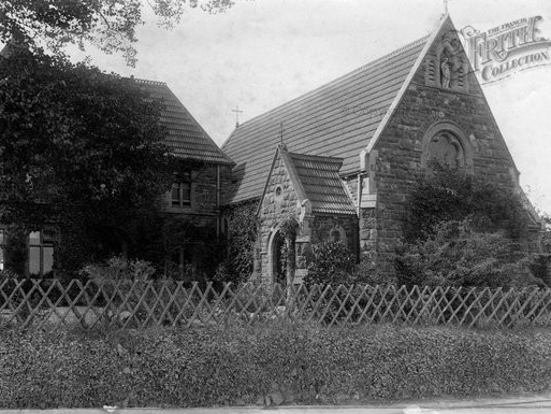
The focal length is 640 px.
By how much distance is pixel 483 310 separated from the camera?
462 inches

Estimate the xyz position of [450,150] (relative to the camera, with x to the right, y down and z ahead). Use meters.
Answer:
(5.97, -1.94, 21.88)

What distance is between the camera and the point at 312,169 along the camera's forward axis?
68.0ft

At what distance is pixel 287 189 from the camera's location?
66.4 feet

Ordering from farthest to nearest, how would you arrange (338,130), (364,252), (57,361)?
(338,130) → (364,252) → (57,361)

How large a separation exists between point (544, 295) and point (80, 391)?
896cm

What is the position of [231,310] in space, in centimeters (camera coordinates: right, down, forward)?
(-72, 169, 1044)

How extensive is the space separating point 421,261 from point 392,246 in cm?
143

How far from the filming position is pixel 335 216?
19859mm

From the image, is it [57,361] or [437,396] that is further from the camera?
[437,396]

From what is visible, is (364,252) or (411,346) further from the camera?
(364,252)

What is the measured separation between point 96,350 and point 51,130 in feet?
25.1

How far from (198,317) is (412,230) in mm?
11166

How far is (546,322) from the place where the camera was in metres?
12.4

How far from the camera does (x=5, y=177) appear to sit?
15022 mm

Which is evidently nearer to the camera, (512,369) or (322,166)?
(512,369)

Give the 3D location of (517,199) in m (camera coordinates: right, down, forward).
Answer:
(8.14, -0.25, 21.60)

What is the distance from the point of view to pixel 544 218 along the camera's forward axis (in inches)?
963

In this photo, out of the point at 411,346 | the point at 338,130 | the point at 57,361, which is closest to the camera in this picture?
the point at 57,361

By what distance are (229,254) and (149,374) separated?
15286 mm

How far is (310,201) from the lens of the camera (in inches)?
765

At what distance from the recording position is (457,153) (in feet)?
72.0

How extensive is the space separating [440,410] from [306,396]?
6.99ft
